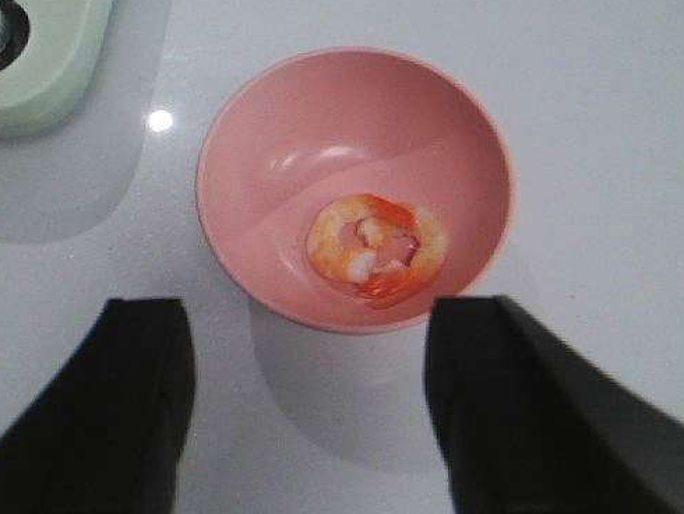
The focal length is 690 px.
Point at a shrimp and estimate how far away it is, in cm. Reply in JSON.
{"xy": [342, 263], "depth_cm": 32.1}
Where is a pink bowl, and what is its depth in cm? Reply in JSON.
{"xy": [335, 123], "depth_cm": 34.2}
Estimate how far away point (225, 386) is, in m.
0.31
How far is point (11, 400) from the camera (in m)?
0.31
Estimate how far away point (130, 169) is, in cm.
36.5
